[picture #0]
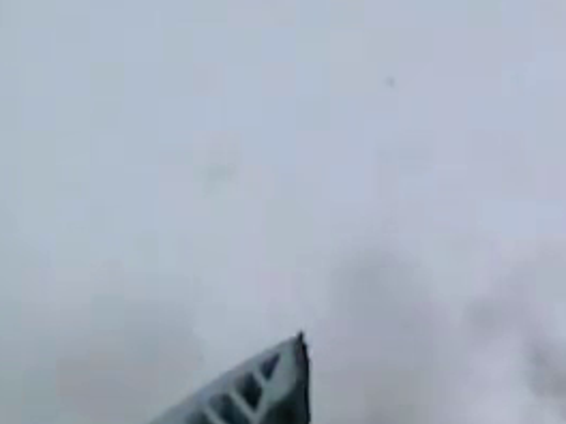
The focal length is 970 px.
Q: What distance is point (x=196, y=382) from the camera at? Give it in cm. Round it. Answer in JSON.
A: {"value_cm": 16}
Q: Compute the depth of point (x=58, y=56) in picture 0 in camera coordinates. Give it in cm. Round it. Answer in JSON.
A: {"value_cm": 18}
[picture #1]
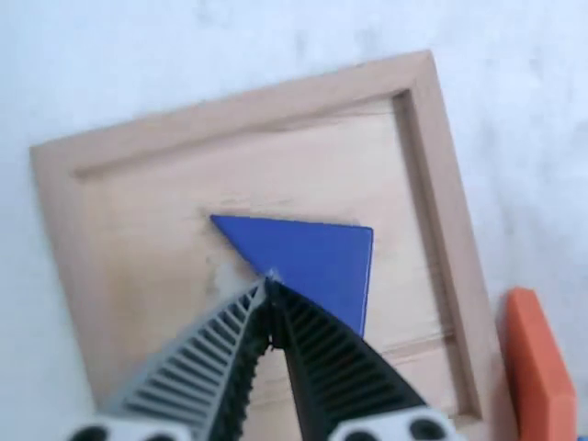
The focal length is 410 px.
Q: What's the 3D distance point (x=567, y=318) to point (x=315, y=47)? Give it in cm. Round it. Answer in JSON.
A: {"value_cm": 12}
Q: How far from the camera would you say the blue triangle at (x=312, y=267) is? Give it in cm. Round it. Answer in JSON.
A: {"value_cm": 12}
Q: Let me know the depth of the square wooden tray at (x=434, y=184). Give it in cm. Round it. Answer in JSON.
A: {"value_cm": 13}
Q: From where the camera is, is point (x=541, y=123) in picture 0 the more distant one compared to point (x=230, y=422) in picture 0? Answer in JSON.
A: {"value": true}
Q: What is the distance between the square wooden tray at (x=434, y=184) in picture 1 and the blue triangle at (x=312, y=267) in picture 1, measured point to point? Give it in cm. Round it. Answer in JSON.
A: {"value_cm": 4}
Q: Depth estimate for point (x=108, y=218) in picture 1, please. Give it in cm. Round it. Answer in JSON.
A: {"value_cm": 12}
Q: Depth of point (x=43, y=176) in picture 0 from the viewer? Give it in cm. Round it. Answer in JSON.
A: {"value_cm": 17}
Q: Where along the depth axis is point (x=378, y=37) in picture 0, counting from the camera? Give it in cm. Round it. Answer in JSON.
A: {"value_cm": 17}
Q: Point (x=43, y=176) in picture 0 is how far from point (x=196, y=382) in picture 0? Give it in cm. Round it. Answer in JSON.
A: {"value_cm": 5}
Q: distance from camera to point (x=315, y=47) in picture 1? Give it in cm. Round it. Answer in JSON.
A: {"value_cm": 13}
